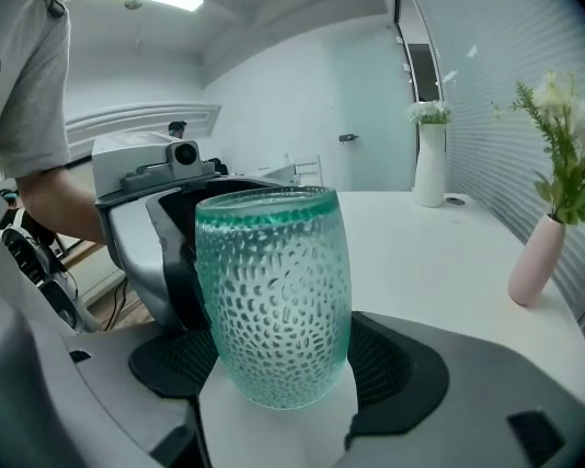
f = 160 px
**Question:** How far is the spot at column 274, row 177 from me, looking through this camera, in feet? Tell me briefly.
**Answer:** 6 ft from the camera.

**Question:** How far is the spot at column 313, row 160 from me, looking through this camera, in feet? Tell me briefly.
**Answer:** 7 ft from the camera.

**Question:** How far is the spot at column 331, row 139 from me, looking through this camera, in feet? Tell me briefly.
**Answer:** 6 ft from the camera.

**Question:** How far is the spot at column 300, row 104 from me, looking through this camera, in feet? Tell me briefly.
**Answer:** 6 ft from the camera.

